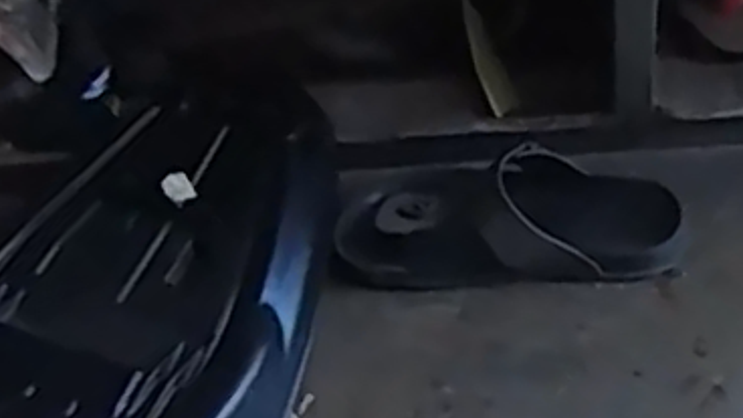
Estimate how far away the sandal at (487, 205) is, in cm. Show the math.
Opposite edges: (337, 223), (683, 207)
Real span ≈ 26.9 cm
Span in the image = sqrt((683 - 337)^2 + (223 - 207)^2) = 346 px
Focal length ≈ 1130 px
Depth = focal length * real span / span in the image = 1130 * 26.9 / 346 = 87.9 cm
